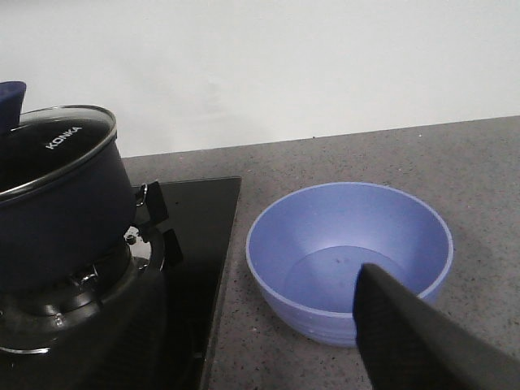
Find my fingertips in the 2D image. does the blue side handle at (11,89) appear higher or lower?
higher
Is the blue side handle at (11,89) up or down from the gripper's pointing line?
up
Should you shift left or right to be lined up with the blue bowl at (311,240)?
right
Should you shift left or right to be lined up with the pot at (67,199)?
left
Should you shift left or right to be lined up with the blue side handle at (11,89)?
left
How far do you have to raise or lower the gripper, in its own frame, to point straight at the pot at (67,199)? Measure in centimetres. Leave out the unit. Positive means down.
4.0
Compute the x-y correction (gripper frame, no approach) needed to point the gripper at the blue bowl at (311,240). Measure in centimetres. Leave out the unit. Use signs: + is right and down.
4.9, 10.8
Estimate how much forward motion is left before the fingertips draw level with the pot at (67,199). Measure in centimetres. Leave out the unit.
17.3
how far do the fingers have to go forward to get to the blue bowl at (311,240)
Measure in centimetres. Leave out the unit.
23.4
